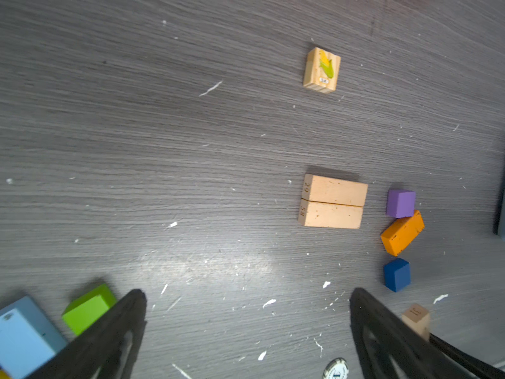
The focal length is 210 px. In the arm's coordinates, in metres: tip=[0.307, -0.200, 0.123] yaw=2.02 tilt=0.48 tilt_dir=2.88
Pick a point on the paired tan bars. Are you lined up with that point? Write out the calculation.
Paired tan bars: pixel (333, 196)
Where the gripper would land: (203, 227)
Gap right in the image ≈ 0.135 m
Gap up in the image ≈ 0.022 m
Image right, in the arm's axes = (cos(yaw), sin(yaw)) = (cos(2.02), sin(2.02)) = (-0.434, 0.901)
Image up, in the arm's axes = (-sin(yaw), cos(yaw)) = (-0.901, -0.434)
Move = gap right × image right + gap up × image up = 0.135 × (-0.434, 0.901) + 0.022 × (-0.901, -0.434) = (-0.078, 0.112) m
Goal = tip + move = (0.307, -0.200) + (-0.078, 0.112) = (0.229, -0.088) m
Length of the move = √((-0.078)² + 0.112²) = 0.136 m
Lined up (within 0.02 m)? 0.136 ≥ 0.02, so no
